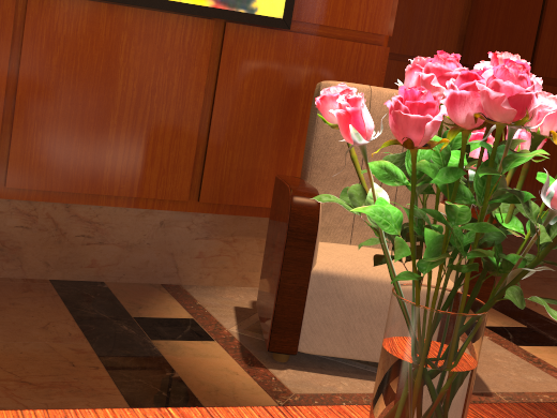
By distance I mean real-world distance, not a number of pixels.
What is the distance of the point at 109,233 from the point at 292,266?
99 centimetres

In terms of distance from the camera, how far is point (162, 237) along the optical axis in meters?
3.96

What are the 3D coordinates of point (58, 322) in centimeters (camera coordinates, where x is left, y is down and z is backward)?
(78, 40, -332)

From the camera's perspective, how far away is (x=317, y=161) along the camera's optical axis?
3599 mm

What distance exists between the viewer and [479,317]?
1.15 metres

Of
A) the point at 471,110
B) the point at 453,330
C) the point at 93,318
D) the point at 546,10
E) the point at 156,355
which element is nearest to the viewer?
the point at 471,110

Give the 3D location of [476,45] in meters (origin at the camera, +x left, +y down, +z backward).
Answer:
(-1.40, -1.16, -6.77)

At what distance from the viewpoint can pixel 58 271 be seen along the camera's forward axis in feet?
12.5

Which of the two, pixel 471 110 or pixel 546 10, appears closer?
pixel 471 110

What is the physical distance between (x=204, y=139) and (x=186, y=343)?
3.13 ft

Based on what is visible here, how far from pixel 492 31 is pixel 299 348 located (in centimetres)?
401

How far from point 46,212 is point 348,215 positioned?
1.19 metres

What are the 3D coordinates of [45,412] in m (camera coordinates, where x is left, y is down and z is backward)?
(0.33, 0.29, -1.35)

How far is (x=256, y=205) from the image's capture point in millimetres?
4061

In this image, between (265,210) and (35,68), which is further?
(265,210)

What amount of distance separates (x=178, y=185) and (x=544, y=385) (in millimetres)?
1605

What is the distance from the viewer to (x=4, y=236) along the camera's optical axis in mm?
3681

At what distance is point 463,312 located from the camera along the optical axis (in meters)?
1.22

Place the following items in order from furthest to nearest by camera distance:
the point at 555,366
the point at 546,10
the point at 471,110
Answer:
the point at 546,10 > the point at 555,366 > the point at 471,110

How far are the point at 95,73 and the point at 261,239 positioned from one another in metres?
1.05

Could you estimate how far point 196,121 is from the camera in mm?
3860

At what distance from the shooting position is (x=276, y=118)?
400cm

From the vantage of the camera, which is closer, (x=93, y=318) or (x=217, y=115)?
(x=93, y=318)
